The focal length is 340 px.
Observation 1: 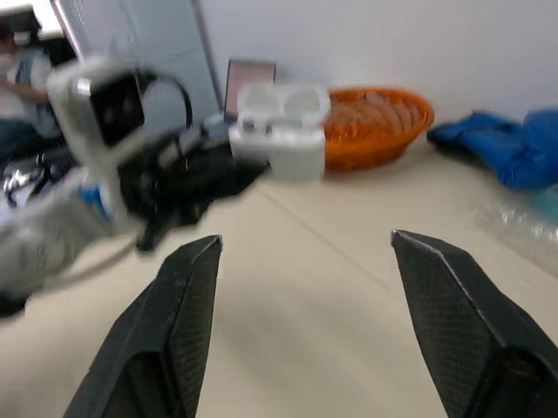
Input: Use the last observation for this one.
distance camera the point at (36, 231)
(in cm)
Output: It's roughly 25.1 cm from the lens.
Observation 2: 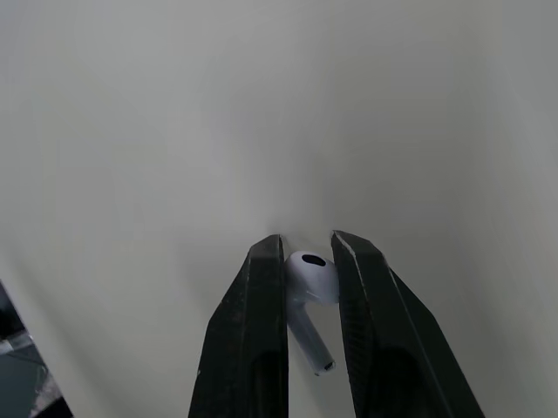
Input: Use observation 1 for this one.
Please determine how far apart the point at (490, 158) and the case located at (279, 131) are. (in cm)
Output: That's roughly 39.5 cm.
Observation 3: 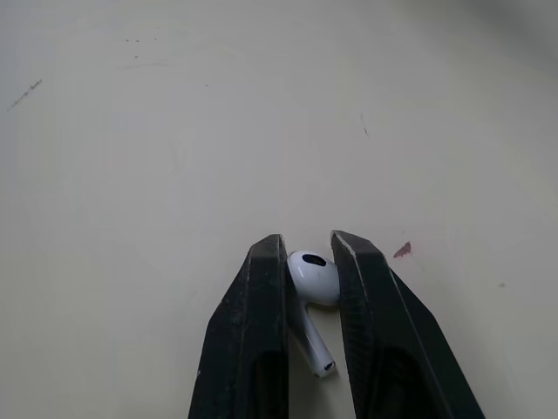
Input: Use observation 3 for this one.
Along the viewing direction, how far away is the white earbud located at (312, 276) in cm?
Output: That's 8.7 cm.
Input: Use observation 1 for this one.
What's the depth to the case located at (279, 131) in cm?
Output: Roughly 22.4 cm.
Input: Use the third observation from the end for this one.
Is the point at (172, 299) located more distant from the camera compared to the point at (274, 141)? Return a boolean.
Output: false
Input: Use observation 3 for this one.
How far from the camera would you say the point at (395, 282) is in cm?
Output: It's about 7.2 cm away.
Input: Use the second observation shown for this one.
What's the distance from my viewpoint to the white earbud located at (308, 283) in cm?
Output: It's about 8.4 cm away.
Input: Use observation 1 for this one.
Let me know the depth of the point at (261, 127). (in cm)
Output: Roughly 22.6 cm from the viewpoint.
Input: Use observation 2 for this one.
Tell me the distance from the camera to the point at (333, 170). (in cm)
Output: About 9.7 cm.
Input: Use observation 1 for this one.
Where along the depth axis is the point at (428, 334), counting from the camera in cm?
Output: 8.0 cm.
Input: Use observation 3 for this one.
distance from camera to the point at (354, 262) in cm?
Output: 7.7 cm from the camera.
